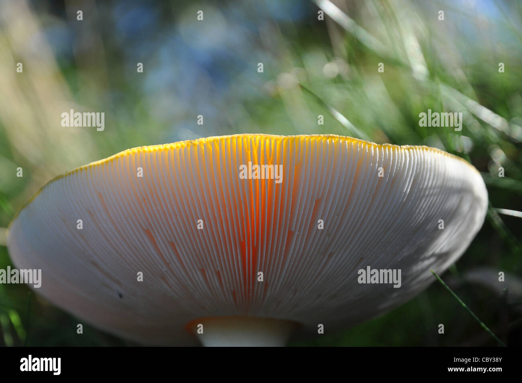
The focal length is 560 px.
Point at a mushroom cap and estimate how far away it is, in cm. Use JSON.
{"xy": [245, 233], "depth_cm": 12.4}
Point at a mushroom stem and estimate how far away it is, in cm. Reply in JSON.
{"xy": [244, 331], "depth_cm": 14.9}
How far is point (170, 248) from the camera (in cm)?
12.6
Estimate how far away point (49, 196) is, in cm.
12.4
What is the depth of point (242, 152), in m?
0.11
